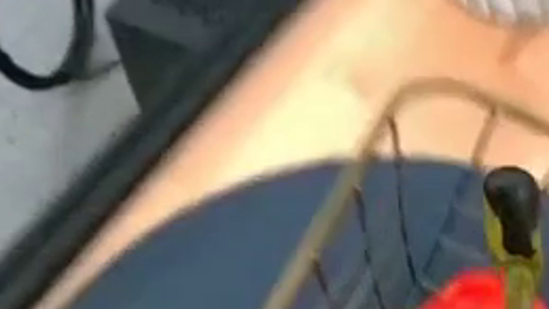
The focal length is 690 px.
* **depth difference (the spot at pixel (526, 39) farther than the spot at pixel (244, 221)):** 6.4 cm
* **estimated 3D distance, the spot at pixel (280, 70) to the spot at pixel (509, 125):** 13.2 cm
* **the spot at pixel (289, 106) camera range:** 38.5 cm
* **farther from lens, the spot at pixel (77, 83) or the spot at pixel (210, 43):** The spot at pixel (77, 83)
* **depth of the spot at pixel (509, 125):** 37.6 cm
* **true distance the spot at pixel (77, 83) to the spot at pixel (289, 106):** 110.9 cm
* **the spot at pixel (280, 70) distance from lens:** 39.7 cm
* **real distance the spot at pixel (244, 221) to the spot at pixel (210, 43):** 10.0 cm
